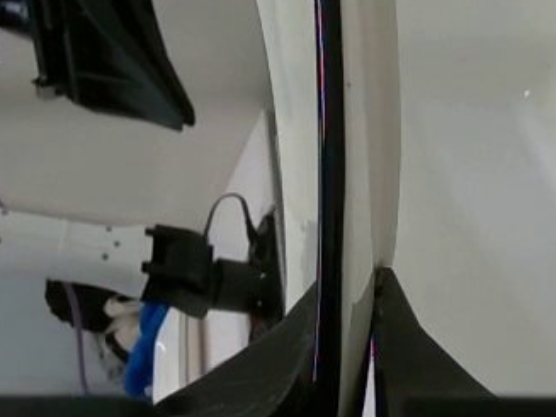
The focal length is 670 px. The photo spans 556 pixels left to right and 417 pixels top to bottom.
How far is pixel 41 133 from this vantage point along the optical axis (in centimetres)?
98.5

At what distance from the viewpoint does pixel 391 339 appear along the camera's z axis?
9.7 centimetres

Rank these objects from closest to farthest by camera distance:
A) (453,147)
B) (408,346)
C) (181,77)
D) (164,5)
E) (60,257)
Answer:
(408,346)
(453,147)
(60,257)
(164,5)
(181,77)

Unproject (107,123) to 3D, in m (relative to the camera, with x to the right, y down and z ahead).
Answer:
(-0.236, -0.121, 0.989)

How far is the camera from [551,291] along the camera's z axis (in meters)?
0.35

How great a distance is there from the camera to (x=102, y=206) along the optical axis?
1099 mm

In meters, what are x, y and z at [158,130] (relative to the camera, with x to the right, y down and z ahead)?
(-0.169, -0.114, 1.010)

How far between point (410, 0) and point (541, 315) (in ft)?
0.61

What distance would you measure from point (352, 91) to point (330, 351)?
0.136 feet

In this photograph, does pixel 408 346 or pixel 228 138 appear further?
pixel 228 138

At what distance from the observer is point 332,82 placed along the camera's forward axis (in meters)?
0.11

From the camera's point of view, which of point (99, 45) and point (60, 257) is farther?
point (60, 257)

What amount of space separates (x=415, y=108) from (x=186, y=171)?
2.419 ft

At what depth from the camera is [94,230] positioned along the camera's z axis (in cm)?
75.2

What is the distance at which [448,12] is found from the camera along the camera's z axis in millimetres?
346

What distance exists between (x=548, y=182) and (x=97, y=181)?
0.81 m

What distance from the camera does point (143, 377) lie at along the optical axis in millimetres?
1204

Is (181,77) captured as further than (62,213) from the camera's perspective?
No

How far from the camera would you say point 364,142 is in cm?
11.0

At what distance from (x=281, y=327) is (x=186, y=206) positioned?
3.385ft

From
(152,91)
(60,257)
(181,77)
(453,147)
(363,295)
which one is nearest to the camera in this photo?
(363,295)

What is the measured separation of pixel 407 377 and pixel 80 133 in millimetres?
967

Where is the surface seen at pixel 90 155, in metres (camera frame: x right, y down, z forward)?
(-0.268, -0.077, 1.025)
